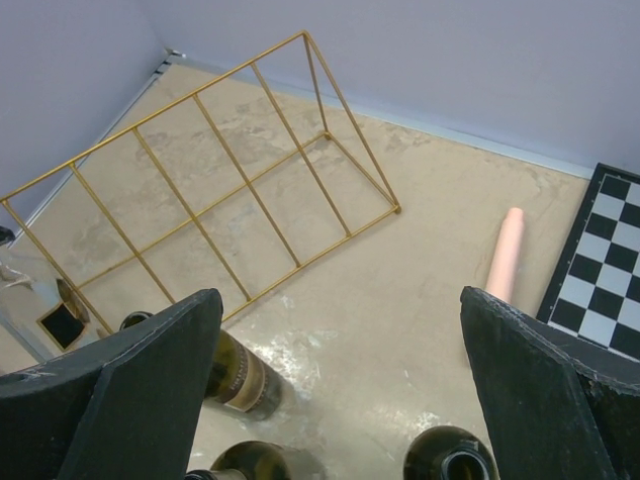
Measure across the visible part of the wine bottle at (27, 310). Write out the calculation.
Physical span ≈ 7.9 cm
Endpoints: (8, 330), (60, 278)
Span in the image = √((60 - 8)² + (330 - 278)²) = 74 px
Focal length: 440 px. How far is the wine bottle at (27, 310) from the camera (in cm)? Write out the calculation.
Distance from the camera = focal length · physical span / span in the image = 440 · 7.9 / 74 = 47.0 cm
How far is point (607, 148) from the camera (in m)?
0.639
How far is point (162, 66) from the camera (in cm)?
93.0
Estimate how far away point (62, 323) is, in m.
0.506
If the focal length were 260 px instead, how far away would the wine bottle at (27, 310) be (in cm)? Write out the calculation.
Distance from the camera = focal length · physical span / span in the image = 260 · 7.9 / 74 = 27.8 cm
